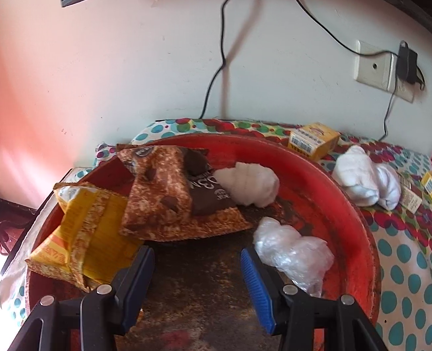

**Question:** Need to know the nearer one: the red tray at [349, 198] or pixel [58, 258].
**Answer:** pixel [58, 258]

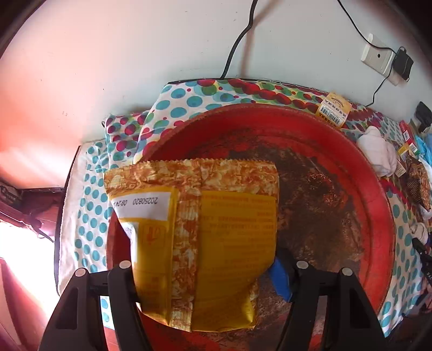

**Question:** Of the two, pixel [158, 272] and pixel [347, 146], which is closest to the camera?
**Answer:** pixel [158, 272]

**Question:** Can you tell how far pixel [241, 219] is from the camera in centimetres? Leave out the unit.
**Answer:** 8.3

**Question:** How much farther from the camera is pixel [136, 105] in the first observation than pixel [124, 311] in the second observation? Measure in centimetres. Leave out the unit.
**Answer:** 37.0

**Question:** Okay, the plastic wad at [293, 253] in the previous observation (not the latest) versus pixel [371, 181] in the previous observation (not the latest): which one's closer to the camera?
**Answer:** plastic wad at [293, 253] in the previous observation (not the latest)

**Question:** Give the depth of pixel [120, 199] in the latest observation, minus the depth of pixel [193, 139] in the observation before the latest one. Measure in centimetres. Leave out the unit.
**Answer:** -18.8

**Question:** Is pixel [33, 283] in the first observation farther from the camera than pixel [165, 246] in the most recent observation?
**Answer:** Yes

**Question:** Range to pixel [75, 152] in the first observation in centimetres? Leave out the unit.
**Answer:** 52.7

